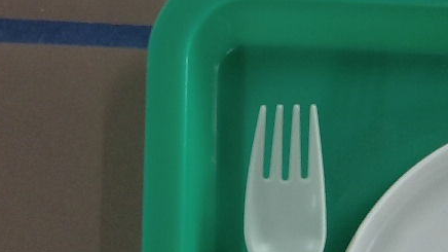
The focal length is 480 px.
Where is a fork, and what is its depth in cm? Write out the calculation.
Location: (284, 208)
Edges: (246, 241), (324, 241)
Size in the image = 324 - 246 = 78 px
Real size: about 2.6 cm
Distance from the camera = focal length * real size / size in the image = 480 * 2.6 / 78 = 16.0 cm
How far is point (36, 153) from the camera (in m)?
0.190
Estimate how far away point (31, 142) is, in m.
0.190
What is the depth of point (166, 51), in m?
0.163
